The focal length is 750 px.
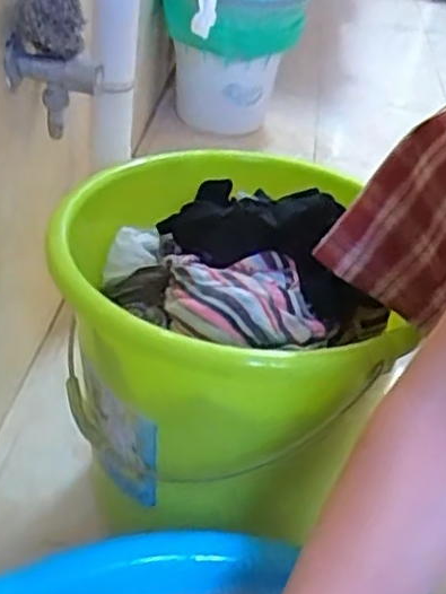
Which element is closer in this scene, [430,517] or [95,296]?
[430,517]

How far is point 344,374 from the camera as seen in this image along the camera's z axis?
0.505 m

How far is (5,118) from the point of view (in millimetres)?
682

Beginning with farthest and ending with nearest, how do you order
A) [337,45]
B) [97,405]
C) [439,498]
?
[337,45], [97,405], [439,498]

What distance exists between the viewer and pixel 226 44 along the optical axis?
1.270 metres

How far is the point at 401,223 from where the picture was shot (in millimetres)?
478

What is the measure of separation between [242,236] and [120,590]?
0.877ft

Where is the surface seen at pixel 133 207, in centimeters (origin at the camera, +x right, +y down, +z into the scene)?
(-8.1, -8.2, 69.0)

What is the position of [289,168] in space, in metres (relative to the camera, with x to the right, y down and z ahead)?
(0.065, -0.124, 0.725)

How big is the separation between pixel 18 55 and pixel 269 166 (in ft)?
0.806

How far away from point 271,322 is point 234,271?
54 millimetres

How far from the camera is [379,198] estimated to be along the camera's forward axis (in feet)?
1.552

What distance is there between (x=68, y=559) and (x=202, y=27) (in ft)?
2.747

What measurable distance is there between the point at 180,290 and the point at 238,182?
0.628ft

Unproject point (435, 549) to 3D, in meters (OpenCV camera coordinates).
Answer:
(0.107, 0.127, 0.378)

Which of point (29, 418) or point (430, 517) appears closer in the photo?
point (430, 517)

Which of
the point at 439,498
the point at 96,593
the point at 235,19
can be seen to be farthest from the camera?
the point at 235,19

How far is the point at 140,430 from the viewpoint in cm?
57.3

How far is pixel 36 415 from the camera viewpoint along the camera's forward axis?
824mm

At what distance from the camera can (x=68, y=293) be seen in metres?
0.536

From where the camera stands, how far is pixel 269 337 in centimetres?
53.7

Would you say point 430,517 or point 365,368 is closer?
point 430,517
